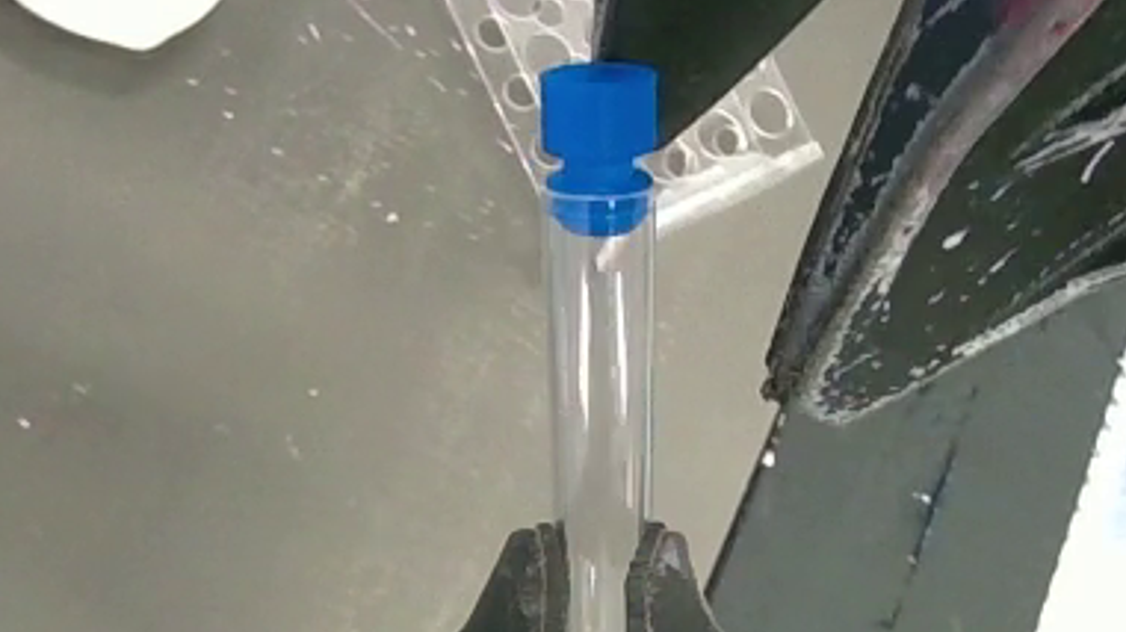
Q: Length of the blue cap at (598,104) (longest side)?
A: My estimate is 18mm.
Q: Any idea how wide the blue cap at (598,104) is?
A: roughly 12mm
Q: What depth would a depth sensor at the camera report for the blue cap at (598,104)?
A: It's 124mm away.
